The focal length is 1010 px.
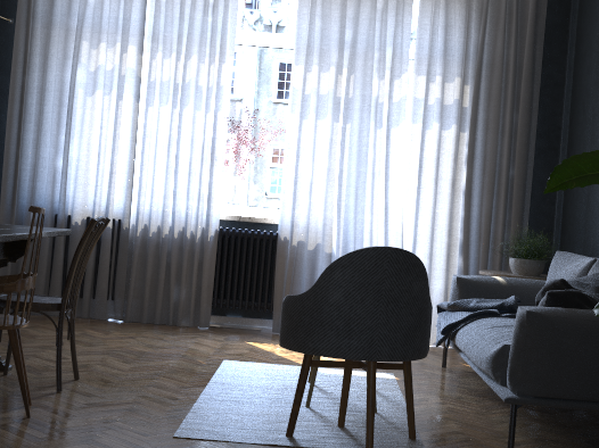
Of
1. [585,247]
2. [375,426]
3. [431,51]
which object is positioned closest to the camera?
[375,426]

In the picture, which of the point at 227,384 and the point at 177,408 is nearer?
the point at 177,408

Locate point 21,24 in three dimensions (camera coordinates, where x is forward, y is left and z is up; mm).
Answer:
(7431, 2029, 1460)

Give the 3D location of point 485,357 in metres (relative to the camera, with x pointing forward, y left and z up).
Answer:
(4.59, -0.85, -0.61)

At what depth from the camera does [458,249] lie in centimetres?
734

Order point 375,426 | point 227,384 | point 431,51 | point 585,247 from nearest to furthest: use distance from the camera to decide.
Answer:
point 375,426 < point 227,384 < point 585,247 < point 431,51

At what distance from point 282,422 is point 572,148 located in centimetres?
373

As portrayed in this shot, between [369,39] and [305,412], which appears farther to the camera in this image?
[369,39]

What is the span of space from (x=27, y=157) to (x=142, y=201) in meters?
0.92

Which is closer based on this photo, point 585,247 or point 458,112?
point 585,247

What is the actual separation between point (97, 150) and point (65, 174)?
0.94 ft

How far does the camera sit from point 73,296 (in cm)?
487

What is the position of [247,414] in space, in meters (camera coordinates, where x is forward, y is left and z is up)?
(4.50, 0.23, -0.84)

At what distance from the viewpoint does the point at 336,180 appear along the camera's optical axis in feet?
24.3

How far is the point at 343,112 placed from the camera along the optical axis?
7345mm

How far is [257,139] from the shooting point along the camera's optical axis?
7.79 metres

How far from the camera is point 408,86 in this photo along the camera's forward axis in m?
7.76

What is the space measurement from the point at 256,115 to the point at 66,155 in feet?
4.76

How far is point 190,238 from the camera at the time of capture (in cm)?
741

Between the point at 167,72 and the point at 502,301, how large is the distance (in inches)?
124

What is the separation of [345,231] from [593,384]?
3400 mm

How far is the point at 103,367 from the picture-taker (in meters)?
5.44

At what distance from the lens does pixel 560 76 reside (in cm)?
752
